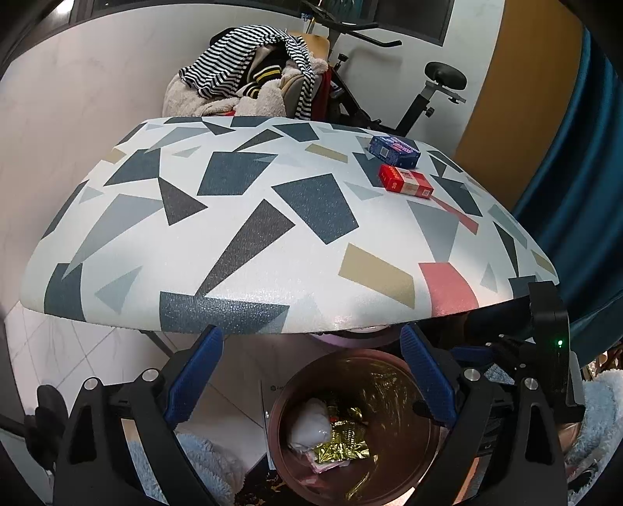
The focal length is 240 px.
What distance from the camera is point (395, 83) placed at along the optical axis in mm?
1061

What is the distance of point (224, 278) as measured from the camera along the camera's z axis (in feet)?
0.709

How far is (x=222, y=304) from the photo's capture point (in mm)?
199

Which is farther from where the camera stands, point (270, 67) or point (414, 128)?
point (414, 128)

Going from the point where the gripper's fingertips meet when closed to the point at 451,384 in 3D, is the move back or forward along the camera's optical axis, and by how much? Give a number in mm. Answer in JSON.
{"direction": "back", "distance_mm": 65}

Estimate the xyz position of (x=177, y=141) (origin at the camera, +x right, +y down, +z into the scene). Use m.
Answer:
(-0.278, -0.247, 0.406)

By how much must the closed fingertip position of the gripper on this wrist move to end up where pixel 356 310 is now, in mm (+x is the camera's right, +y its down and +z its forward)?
(45, 14, 89)

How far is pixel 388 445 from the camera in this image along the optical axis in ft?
1.205

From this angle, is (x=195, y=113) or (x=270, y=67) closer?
(x=270, y=67)

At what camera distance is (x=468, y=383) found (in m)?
0.063

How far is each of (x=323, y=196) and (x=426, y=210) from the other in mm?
176

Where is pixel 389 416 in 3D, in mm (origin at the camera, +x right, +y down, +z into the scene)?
(167, 330, 404)

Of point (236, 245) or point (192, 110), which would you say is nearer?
point (236, 245)

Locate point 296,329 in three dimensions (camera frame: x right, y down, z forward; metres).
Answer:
(-0.012, 0.062, 0.204)

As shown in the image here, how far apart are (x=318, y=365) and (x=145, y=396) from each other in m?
0.299

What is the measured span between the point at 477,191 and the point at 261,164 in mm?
536

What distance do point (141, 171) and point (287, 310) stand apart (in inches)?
13.83

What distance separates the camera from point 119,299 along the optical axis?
0.177 m

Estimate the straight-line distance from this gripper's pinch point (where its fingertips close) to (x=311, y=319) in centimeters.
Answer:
8.1

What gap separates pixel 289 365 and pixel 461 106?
1474 mm

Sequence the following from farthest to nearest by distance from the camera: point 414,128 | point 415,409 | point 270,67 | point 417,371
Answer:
point 414,128 > point 270,67 > point 415,409 > point 417,371

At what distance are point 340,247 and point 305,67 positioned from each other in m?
0.843

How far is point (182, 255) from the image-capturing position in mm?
224

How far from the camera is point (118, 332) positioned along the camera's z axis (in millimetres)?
577

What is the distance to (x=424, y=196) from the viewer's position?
0.384 m

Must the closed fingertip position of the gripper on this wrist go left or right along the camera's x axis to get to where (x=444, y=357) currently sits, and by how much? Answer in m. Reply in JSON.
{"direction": "right", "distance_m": 0.055}

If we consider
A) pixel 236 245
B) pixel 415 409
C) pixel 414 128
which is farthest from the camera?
pixel 414 128
